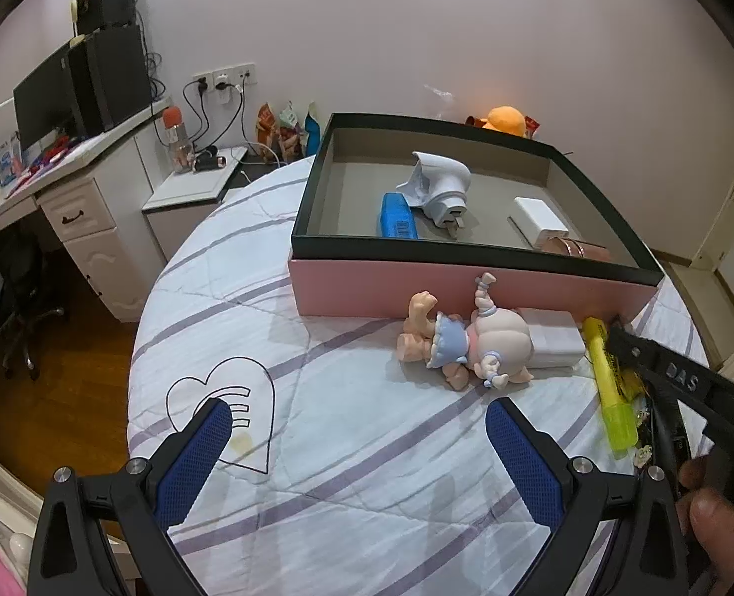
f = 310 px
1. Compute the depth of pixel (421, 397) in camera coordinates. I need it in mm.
156 mm
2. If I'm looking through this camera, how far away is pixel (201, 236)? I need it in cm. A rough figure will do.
24 cm
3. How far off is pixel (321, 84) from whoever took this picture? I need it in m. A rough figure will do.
0.90 m
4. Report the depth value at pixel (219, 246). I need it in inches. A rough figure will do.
9 in
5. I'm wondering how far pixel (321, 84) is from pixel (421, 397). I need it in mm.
1132 mm
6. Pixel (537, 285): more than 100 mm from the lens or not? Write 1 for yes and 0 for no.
1
